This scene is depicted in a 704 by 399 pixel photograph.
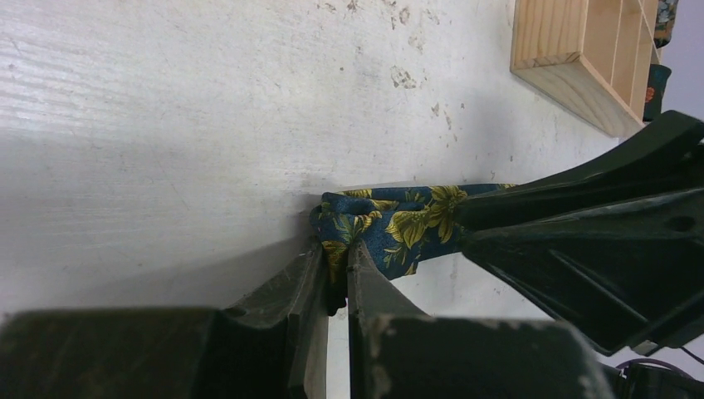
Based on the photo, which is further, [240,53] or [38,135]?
[240,53]

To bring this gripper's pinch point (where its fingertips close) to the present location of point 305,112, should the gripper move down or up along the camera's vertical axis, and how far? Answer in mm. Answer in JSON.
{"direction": "up", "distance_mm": 55}

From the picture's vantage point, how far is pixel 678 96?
613 millimetres

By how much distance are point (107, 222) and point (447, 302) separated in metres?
0.212

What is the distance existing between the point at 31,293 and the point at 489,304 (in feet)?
0.972

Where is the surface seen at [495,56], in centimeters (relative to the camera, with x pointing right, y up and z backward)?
(10.8, 10.9, -26.5)

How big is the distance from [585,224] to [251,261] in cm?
13.9

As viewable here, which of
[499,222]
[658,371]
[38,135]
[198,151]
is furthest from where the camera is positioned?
[658,371]

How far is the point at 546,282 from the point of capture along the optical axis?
16.6 centimetres

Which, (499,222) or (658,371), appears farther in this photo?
(658,371)

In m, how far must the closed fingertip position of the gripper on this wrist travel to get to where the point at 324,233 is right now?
0.018

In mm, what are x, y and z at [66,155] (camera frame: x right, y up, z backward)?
(-76, 13, -95)

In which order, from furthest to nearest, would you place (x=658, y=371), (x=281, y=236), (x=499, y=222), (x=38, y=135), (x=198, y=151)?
(x=658, y=371), (x=499, y=222), (x=281, y=236), (x=198, y=151), (x=38, y=135)

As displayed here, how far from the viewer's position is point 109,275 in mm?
105

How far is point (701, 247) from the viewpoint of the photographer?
141 mm

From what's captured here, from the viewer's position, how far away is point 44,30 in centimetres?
9.0

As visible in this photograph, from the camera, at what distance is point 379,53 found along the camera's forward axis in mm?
177

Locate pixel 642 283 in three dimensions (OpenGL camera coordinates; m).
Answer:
(0.127, -0.035, -0.154)

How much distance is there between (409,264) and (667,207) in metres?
0.109

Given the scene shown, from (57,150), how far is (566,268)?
7.55 inches

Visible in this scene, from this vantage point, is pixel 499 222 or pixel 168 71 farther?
pixel 499 222

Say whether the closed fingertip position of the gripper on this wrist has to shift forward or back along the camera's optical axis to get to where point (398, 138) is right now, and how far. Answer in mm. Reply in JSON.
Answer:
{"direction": "forward", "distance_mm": 44}

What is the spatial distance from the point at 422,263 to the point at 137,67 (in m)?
0.178

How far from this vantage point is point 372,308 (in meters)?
0.077

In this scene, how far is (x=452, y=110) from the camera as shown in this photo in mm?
230

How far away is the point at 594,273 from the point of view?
15.8 centimetres

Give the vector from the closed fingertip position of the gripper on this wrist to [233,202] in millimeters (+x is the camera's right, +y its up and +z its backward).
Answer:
(-37, 17, 19)
